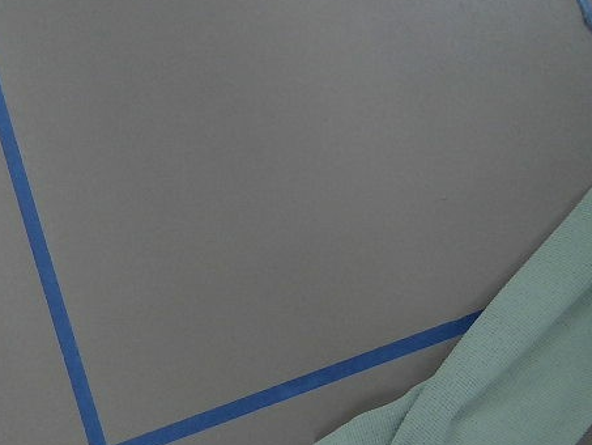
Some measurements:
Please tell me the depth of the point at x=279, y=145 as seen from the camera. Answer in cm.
40.1 cm
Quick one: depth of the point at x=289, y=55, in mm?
413 mm
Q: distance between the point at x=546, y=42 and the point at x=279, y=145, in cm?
19.7 cm
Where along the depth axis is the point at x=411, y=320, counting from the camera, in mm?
384 mm
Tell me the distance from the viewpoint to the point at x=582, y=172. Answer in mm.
405 mm
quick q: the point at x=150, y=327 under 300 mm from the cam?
No
